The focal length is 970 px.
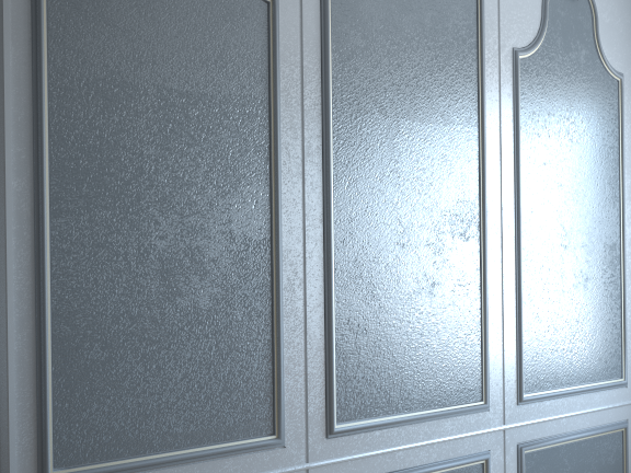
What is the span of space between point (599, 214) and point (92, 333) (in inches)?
99.1

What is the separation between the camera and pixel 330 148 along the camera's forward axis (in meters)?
3.23

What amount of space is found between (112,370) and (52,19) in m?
0.96

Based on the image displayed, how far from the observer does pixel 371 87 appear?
11.1 ft

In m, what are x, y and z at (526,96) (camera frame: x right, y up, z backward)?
(0.86, 0.57, -3.97)

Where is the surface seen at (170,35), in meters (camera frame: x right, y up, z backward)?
(-0.42, 0.58, -2.85)

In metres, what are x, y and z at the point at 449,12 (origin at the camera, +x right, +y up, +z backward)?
(0.51, 0.84, -3.67)

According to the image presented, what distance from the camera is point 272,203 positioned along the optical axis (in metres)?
3.07

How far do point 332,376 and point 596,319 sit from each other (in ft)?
5.23

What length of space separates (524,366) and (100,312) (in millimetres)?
1919

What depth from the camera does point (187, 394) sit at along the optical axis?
285 cm

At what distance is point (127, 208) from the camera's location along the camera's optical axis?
2740mm

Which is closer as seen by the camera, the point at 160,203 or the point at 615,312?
the point at 160,203

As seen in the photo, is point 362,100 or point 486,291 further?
point 486,291

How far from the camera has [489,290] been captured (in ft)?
12.4

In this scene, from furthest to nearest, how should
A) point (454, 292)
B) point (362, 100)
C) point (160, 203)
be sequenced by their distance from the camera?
point (454, 292) → point (362, 100) → point (160, 203)

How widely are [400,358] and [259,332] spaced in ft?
2.11

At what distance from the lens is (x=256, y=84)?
305 cm

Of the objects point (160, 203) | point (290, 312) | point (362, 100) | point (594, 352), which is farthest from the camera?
point (594, 352)

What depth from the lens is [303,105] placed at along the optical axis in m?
3.18

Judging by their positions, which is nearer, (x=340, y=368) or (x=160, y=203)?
(x=160, y=203)

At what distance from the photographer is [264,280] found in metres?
3.05

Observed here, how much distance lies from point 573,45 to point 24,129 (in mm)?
2549
